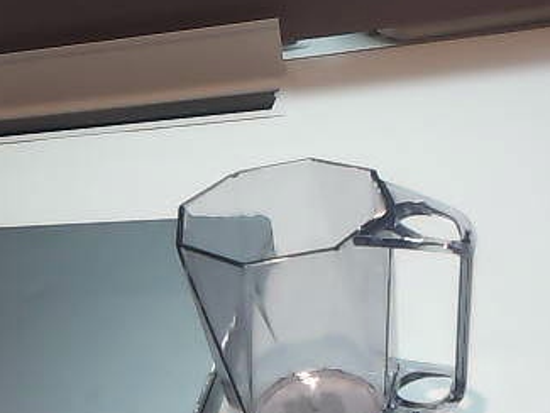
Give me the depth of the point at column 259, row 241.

The depth is 12.3 inches.

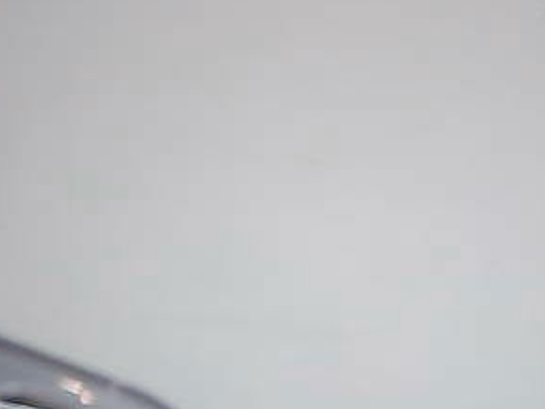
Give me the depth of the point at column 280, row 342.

The depth is 7.0 inches.

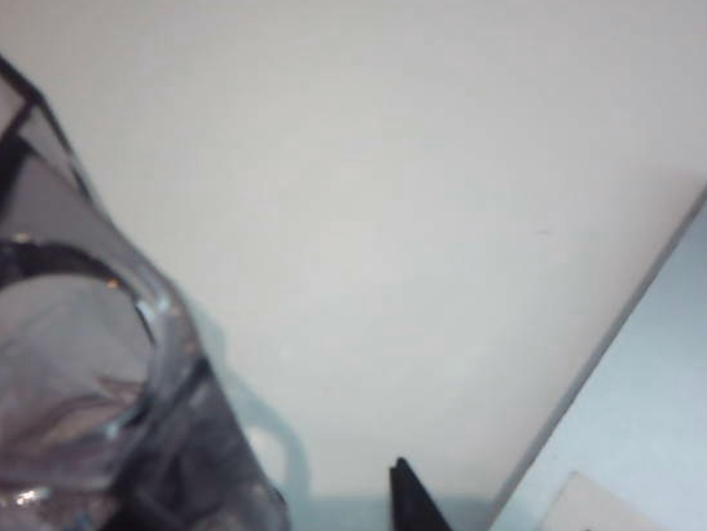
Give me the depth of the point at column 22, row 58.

The depth is 13.0 inches.

